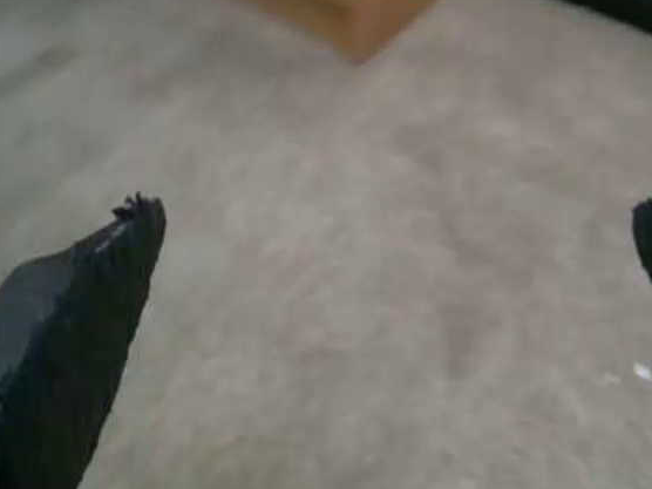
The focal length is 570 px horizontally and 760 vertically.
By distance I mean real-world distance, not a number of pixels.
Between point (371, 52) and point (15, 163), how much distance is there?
41.2cm

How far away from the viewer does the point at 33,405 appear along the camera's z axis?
80 mm

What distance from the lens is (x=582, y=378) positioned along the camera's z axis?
0.438m

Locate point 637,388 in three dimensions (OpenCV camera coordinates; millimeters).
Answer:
(242, 84, 433)

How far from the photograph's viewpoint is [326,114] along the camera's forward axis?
0.645m

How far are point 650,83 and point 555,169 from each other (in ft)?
0.727

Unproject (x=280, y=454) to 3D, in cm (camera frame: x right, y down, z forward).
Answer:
(-3.0, 10.8, 39.9)

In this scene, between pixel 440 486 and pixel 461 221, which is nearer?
pixel 440 486

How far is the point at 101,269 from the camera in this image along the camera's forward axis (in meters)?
0.099

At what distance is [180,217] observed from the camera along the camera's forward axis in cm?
54.0

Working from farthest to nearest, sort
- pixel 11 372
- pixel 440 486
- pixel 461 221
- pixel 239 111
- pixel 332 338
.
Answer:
1. pixel 239 111
2. pixel 461 221
3. pixel 332 338
4. pixel 440 486
5. pixel 11 372

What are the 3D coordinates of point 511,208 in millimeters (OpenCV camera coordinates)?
(184, -27, 555)

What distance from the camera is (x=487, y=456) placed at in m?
0.399

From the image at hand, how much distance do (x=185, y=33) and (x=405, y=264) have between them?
16.13 inches

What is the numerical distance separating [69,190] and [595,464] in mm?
489

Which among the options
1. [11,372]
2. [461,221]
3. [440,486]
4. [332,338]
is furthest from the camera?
[461,221]

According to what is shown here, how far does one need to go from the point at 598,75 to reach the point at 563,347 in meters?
0.375

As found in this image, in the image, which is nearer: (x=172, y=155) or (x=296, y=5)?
(x=172, y=155)

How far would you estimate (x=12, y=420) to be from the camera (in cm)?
7.6

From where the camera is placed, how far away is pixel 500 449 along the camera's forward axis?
1.318 feet

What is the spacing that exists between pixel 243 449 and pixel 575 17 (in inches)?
26.66

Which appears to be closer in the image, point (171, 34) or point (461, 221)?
point (461, 221)

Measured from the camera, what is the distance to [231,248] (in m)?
0.516
